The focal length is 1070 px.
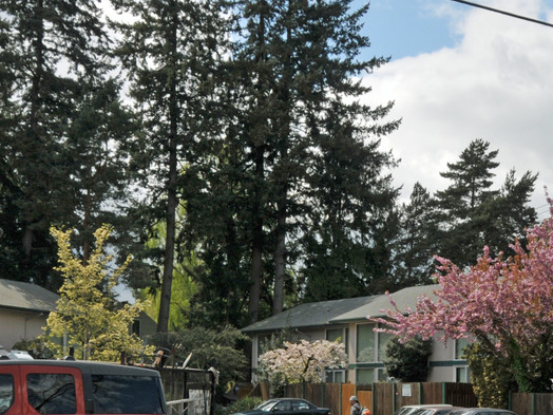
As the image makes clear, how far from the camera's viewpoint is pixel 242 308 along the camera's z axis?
222ft

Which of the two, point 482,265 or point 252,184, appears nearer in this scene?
point 482,265

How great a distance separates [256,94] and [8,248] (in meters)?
17.4

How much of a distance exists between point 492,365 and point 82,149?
91.8ft

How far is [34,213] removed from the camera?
57972 mm

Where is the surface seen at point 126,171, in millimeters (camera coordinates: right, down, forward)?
(-8490, -2026, 60268)

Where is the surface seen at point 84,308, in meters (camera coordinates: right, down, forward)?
(-6.98, 3.69, 38.72)

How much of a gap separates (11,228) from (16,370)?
51.8m

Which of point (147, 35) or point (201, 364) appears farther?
point (147, 35)

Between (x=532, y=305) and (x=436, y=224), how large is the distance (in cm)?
4090

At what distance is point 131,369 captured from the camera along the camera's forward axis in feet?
41.8

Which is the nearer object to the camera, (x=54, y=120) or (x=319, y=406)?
(x=319, y=406)

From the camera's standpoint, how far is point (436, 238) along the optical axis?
75.8m

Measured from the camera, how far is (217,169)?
6543 cm

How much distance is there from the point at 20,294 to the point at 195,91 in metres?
20.2

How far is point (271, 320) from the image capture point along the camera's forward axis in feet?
198

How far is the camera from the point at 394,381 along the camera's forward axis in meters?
46.4

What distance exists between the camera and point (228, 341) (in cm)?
5721

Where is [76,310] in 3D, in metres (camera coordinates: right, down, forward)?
(-7.28, 3.77, 38.70)

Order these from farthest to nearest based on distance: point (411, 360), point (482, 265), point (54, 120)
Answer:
point (54, 120) → point (411, 360) → point (482, 265)

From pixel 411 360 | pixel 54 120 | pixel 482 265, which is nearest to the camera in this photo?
pixel 482 265

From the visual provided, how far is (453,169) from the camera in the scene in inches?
3119

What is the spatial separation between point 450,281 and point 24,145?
28712 millimetres
